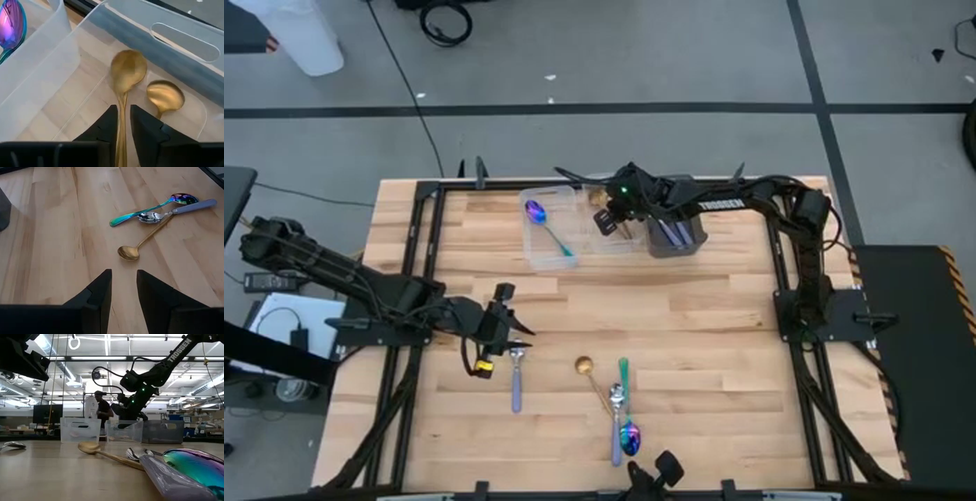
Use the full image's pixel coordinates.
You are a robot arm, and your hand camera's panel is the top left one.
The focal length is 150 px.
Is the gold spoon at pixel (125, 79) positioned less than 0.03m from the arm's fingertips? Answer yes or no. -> no
